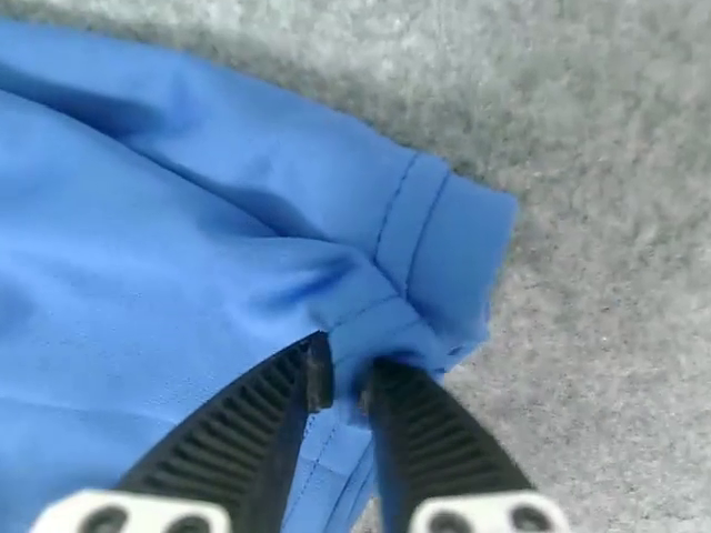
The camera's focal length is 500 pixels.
farther from camera: the point at x=673, y=308 or the point at x=264, y=160? point at x=673, y=308
Tell me how far into the scene the point at x=354, y=127 sits, measured from the camera. In mm, please. Digits only. 116
Distance from the point at x=354, y=127 to the point at x=264, y=160 (mm)? Digits only. 22
Given 50 mm, is the point at x=162, y=234 nearer the camera than that? Answer yes or no. no
Now find how far the point at x=162, y=234 is from the point at x=673, y=308. In mm, please. Digits only. 141
Report the point-to-point distance between the point at x=92, y=254 and the point at x=607, y=203. In mm, please. Digits only. 131
